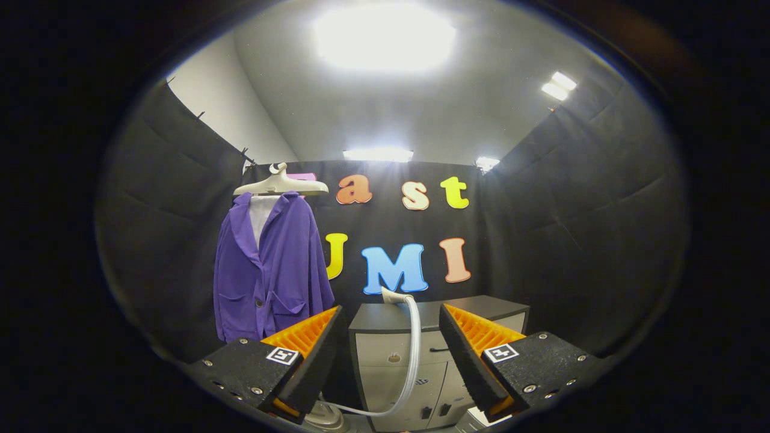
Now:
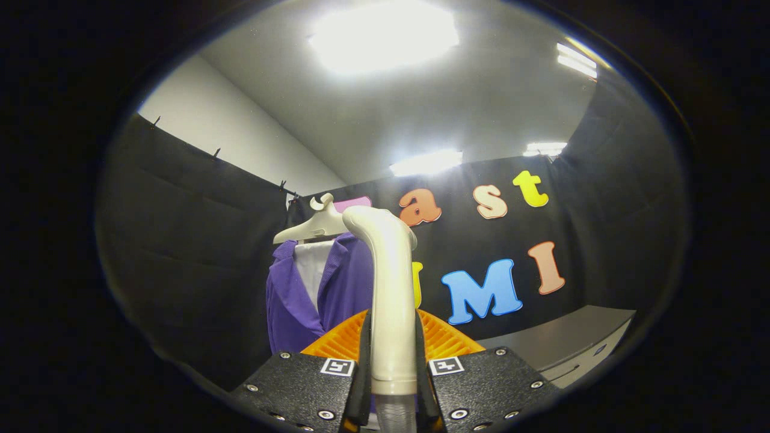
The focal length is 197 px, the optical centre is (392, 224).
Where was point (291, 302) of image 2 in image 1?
[240, 237]
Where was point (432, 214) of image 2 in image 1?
[363, 197]
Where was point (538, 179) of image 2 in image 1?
[464, 186]
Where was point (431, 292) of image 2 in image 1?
[351, 261]
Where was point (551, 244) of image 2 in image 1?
[461, 241]
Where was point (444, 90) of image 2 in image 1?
[417, 93]
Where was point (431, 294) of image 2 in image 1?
[351, 263]
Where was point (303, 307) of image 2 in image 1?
[248, 242]
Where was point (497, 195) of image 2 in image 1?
[423, 191]
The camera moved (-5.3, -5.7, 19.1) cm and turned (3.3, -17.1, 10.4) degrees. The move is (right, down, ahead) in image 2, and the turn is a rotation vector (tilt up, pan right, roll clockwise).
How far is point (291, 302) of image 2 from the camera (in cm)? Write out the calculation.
Match in image 1: (240, 237)
Lens distortion: too large to triangulate
Depth ~ 35.6 cm
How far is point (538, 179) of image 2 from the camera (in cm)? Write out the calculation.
Match in image 1: (464, 186)
Lens distortion: too large to triangulate
Depth ~ 93.7 cm
